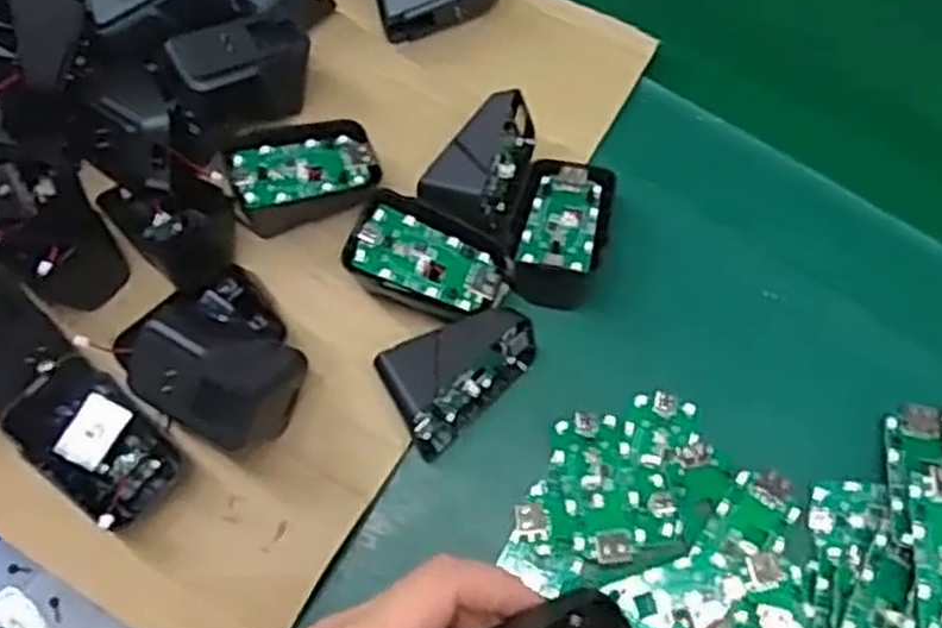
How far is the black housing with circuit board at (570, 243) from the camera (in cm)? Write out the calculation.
Edges: (572, 162), (547, 307)
Real span ≈ 6.9 cm
Span in pixels = √((572 − 547)² + (307 − 162)²) = 147 px
Focal length ≈ 890 px
Depth = focal length × real span ÷ span in pixels = 890 × 6.9 ÷ 147 = 41.8 cm
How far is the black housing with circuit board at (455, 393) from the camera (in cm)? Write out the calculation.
Edges: (390, 396), (533, 325)
Real span ≈ 6.9 cm
Span in pixels = √((533 − 390)² + (396 − 325)²) = 160 px
Depth = focal length × real span ÷ span in pixels = 890 × 6.9 ÷ 160 = 38.4 cm
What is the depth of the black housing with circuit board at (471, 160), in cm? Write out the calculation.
Edges: (519, 90), (450, 215)
Real span ≈ 6.8 cm
Span in pixels = √((519 − 450)² + (215 − 90)²) = 143 px
Depth = focal length × real span ÷ span in pixels = 890 × 6.8 ÷ 143 = 42.3 cm
